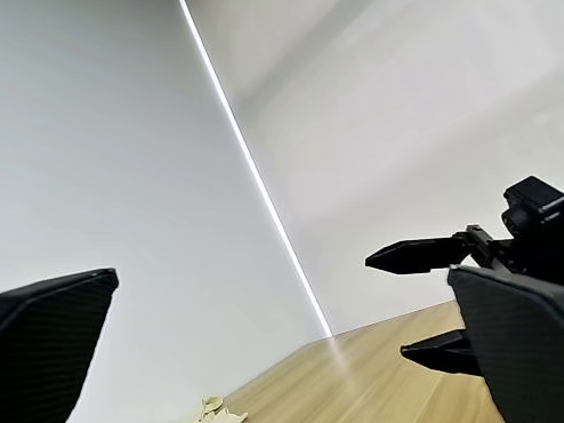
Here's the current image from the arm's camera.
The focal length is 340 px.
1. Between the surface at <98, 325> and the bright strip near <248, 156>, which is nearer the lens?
The surface at <98, 325> is closer.
